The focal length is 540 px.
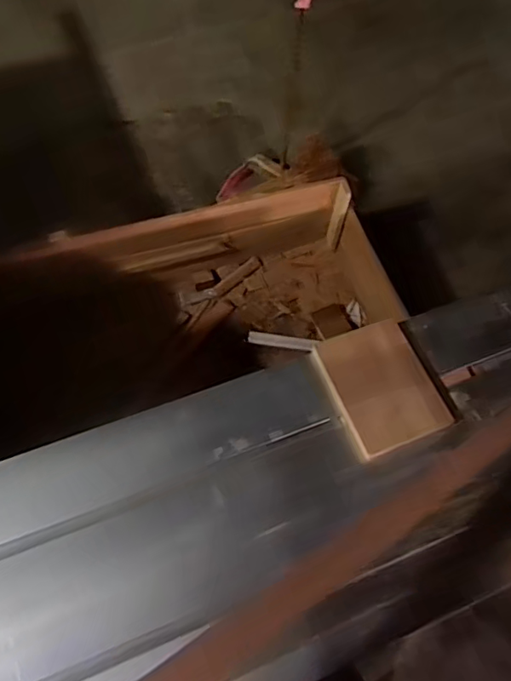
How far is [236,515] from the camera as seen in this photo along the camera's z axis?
73.1 cm

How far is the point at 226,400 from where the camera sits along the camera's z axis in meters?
0.752

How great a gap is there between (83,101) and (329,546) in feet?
6.524

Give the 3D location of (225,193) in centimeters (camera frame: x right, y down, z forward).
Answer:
(-12.4, -60.1, 219.5)

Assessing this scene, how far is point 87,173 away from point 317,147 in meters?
0.955

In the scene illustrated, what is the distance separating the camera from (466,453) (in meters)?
0.710

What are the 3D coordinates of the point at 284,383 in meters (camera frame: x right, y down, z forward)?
(0.041, 0.061, 0.766)

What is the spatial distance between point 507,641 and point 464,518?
1074 millimetres

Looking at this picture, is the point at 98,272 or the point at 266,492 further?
the point at 98,272

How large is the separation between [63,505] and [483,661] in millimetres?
1362

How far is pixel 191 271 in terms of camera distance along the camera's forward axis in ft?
5.657

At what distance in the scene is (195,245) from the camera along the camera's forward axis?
1.727 metres

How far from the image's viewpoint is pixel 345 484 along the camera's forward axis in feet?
2.434

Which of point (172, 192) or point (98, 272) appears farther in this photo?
point (172, 192)

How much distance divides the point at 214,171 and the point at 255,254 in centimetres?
57.4

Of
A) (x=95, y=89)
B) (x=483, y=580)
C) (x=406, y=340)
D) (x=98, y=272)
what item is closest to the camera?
(x=483, y=580)

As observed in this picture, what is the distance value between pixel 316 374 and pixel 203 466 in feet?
0.681

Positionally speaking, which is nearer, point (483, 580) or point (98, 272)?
point (483, 580)

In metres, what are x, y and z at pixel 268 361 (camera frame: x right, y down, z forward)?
(0.041, 0.065, 1.677)

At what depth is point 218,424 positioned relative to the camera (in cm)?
74.5

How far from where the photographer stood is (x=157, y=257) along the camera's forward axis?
168.2 cm

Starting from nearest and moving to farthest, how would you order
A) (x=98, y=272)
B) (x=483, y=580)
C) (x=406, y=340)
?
(x=483, y=580) → (x=406, y=340) → (x=98, y=272)

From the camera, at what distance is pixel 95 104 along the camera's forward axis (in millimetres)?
2137
